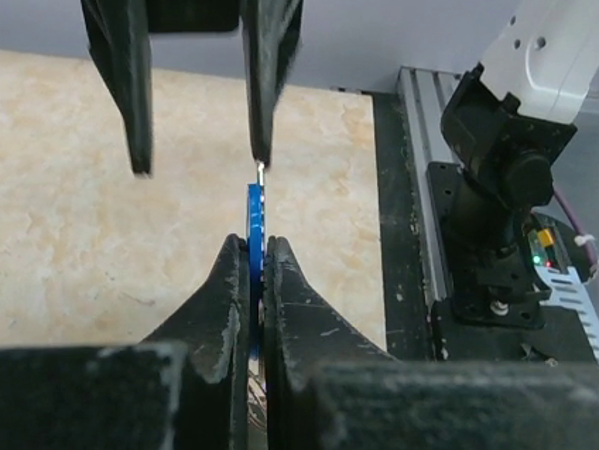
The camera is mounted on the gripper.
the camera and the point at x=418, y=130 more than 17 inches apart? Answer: Yep
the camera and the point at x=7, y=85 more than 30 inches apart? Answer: Nope
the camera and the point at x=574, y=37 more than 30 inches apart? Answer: Nope
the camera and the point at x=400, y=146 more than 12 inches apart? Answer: Yep
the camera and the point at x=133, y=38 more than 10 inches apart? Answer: Nope
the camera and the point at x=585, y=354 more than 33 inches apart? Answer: Nope
